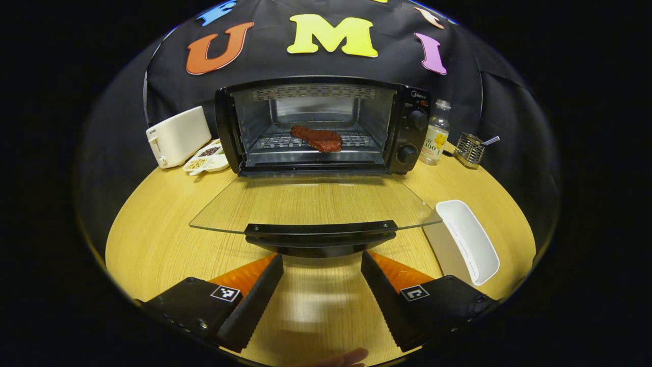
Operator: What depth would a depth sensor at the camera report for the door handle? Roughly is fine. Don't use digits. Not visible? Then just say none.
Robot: twelve centimetres
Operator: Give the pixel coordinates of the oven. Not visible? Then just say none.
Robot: (321, 125)
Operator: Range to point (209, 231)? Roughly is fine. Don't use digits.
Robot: eighteen centimetres
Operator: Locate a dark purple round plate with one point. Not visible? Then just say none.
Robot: none
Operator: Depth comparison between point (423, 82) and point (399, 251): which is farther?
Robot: point (423, 82)
